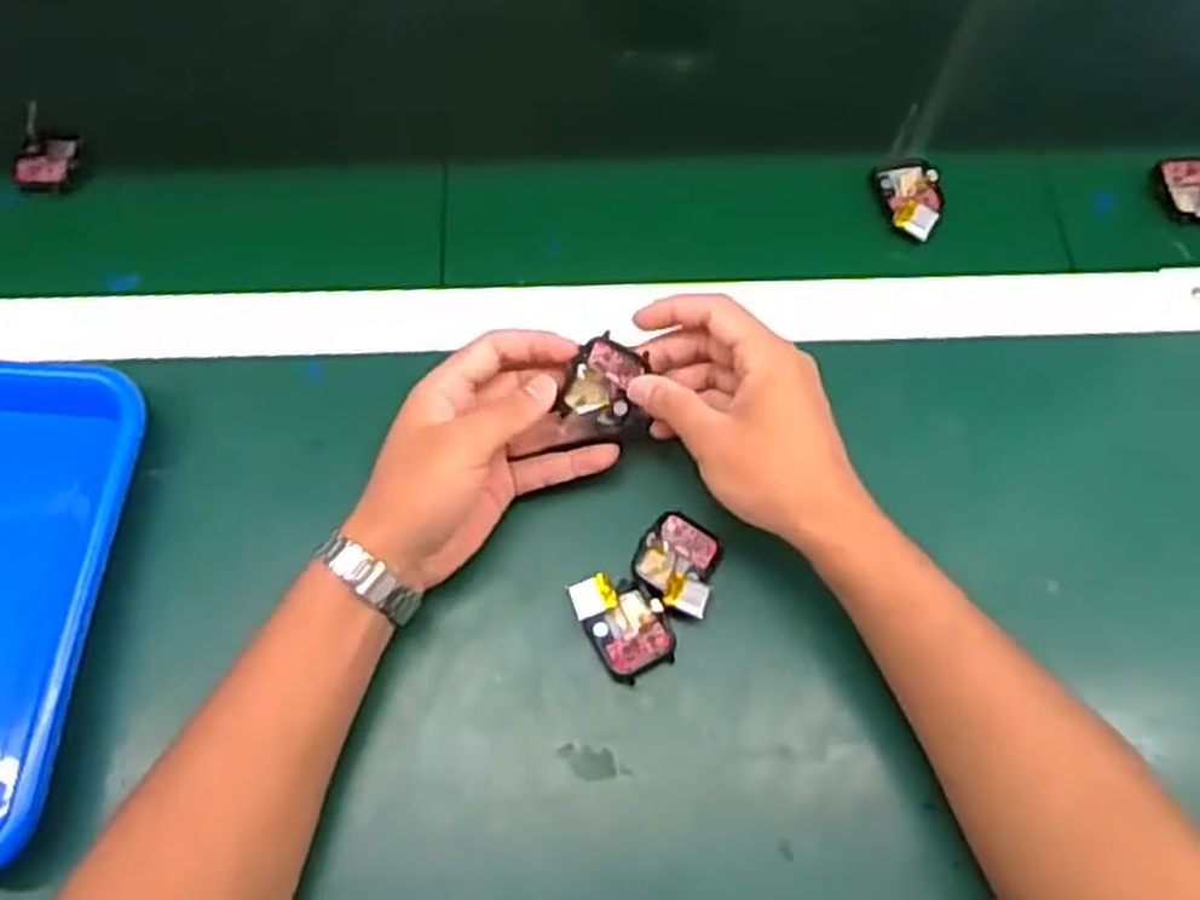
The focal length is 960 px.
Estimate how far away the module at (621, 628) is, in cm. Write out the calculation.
Endpoints: (597, 572), (650, 668)
Real span ≈ 5.5 cm
Span in pixels = sqrt((650 - 597)^2 + (668 - 572)^2) = 110 px
Distance from the camera = focal length * real span / span in pixels = 960 * 5.5 / 110 = 48.0 cm
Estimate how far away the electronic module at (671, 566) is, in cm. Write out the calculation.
Endpoints: (701, 525), (662, 603)
Real span ≈ 4.4 cm
Span in pixels = sqrt((701 - 662)^2 + (603 - 525)^2) = 87 px
Distance from the camera = focal length * real span / span in pixels = 960 * 4.4 / 87 = 48.6 cm
